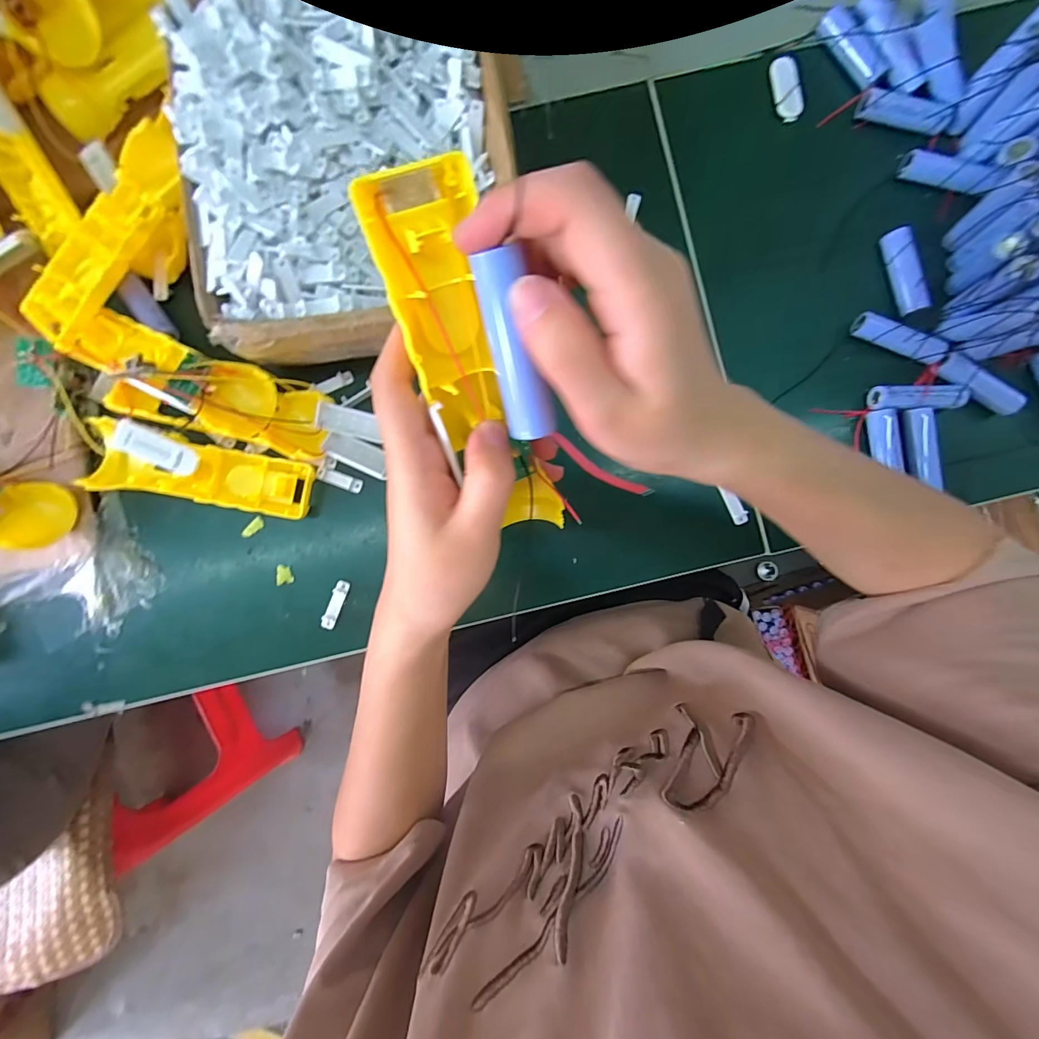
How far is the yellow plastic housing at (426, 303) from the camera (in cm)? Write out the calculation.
Endpoints: (383, 170), (460, 454)
Physical span: about 11.4 cm
Apparent span = sqrt((460 - 383)^2 + (454 - 170)^2) = 294 px
Focal length: about 450 px
Distance = focal length * physical span / apparent span = 450 * 11.4 / 294 = 17.4 cm
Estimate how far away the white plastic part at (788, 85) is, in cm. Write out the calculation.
Endpoints: (779, 56), (793, 122)
Physical span: about 5.5 cm
Apparent span = sqrt((793 - 779)^2 + (122 - 56)^2) = 67 px
Distance = focal length * physical span / apparent span = 450 * 5.5 / 67 = 36.9 cm
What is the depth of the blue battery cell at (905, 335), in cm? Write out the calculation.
Endpoints: (854, 321), (945, 357)
Physical span: about 7.2 cm
Apparent span = sqrt((945 - 854)^2 + (357 - 321)^2) = 98 px
Distance = focal length * physical span / apparent span = 450 * 7.2 / 98 = 33.1 cm
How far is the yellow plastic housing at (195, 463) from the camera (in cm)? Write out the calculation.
Endpoints: (102, 454), (314, 484)
Physical span: about 16.2 cm
Apparent span = sqrt((314 - 102)^2 + (484 - 454)^2) = 214 px
Distance = focal length * physical span / apparent span = 450 * 16.2 / 214 = 34.1 cm
